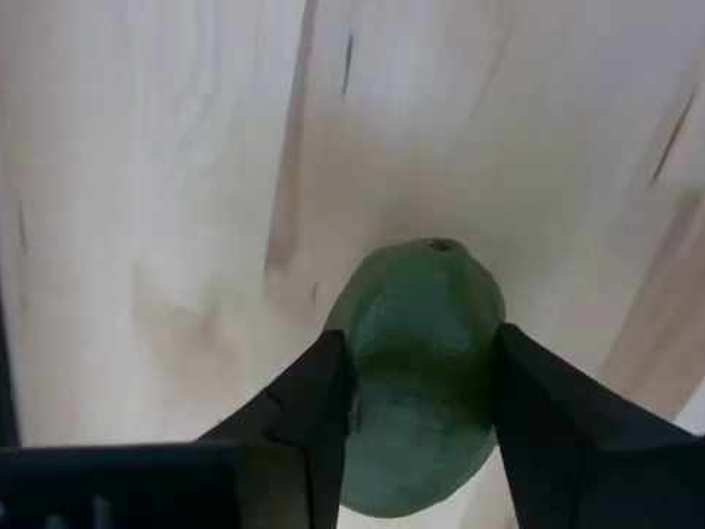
> Depth reading at the green avocado located at 419,366? Use mm. Roughly is fine.
94
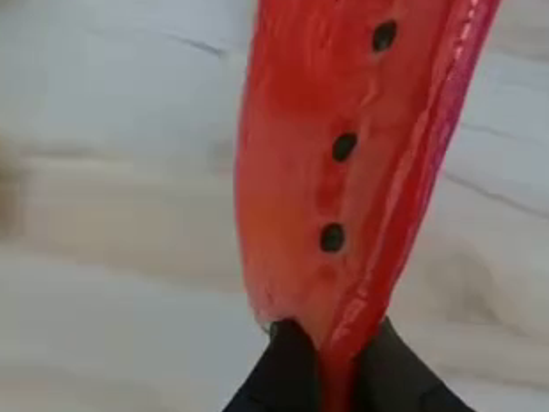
> Depth reading at the surface at 194,334? Use mm. Roughly is fine.
217
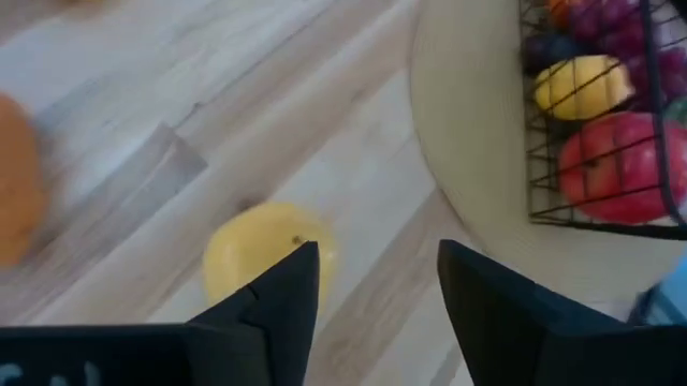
> Depth reading at the pear located at 259,252? Use mm. Roughly is fine.
189
